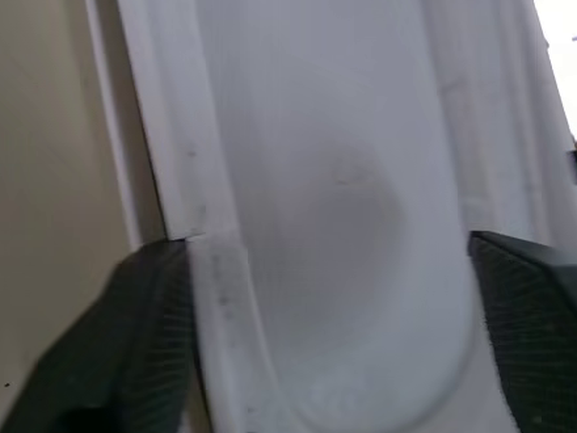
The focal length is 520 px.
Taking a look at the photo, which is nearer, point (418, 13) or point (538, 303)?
point (538, 303)

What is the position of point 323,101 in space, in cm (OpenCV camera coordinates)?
(0.8, -2.5, 11.5)

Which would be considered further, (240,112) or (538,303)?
(240,112)

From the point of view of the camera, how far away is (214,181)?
0.312 ft

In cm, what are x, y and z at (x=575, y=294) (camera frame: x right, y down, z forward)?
(3.8, 1.0, 6.9)

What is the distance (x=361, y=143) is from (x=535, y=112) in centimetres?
4.4

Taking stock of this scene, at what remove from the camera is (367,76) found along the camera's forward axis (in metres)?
0.12

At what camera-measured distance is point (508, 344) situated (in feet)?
0.28

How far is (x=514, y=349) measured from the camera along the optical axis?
0.08 m

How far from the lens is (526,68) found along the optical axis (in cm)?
12.5

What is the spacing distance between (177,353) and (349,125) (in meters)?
0.06

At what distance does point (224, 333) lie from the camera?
9.6 cm

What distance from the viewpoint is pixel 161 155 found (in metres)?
0.09

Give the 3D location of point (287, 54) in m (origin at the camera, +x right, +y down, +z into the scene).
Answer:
(0.000, -0.036, 0.114)

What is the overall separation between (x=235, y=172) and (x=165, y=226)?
0.81 inches

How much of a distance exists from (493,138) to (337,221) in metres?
0.05

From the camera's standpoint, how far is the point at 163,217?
0.09 m

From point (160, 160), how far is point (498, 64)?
0.278ft

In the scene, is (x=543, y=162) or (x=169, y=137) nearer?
(x=169, y=137)

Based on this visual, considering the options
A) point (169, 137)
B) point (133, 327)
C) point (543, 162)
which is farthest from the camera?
point (543, 162)

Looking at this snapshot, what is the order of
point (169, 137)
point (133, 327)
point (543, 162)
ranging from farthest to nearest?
point (543, 162) > point (169, 137) > point (133, 327)

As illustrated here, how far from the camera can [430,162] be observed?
126mm

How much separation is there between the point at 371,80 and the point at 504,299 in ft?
0.19
